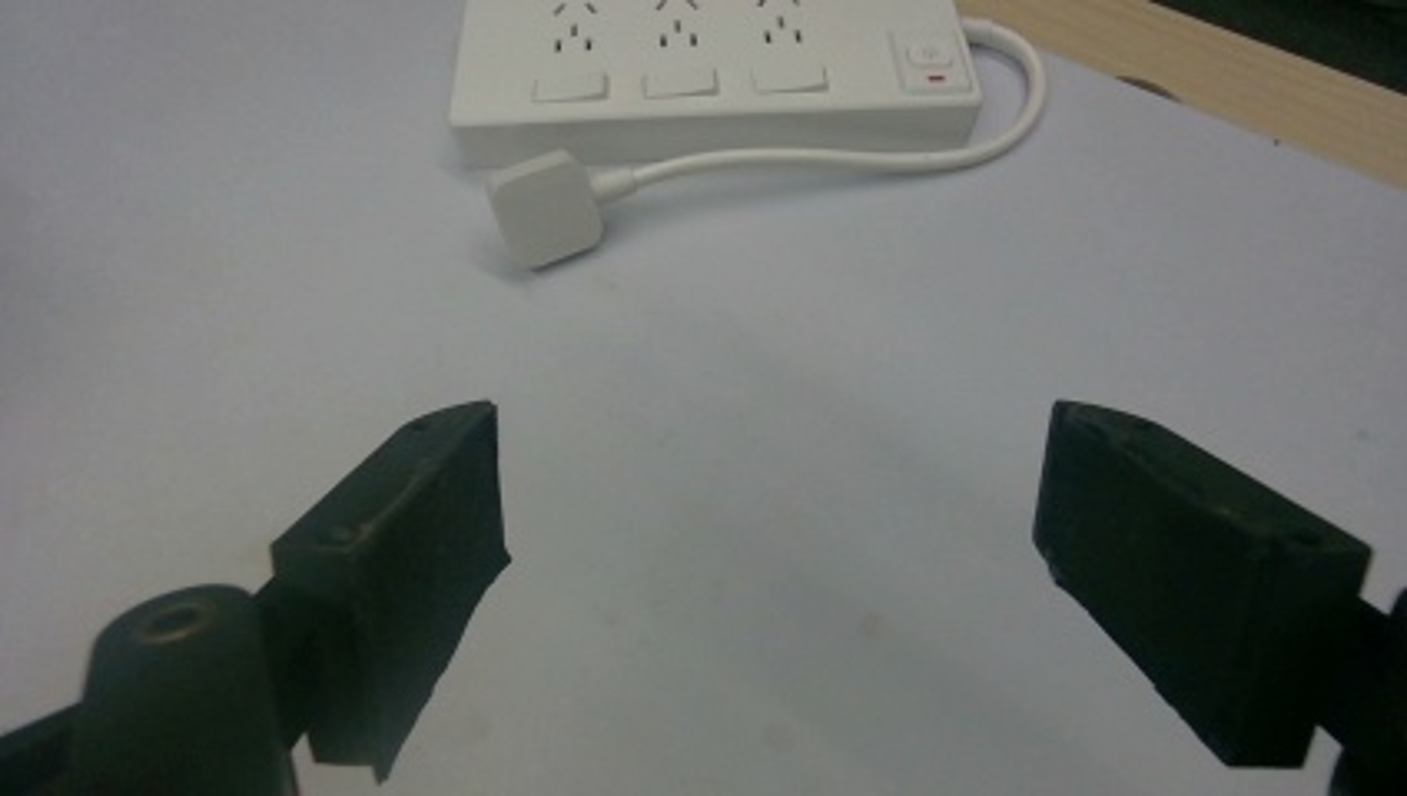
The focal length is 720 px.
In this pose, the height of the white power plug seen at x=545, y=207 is 3.6 centimetres.
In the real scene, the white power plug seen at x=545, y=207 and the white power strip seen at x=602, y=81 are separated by 6.5 centimetres, point to point.
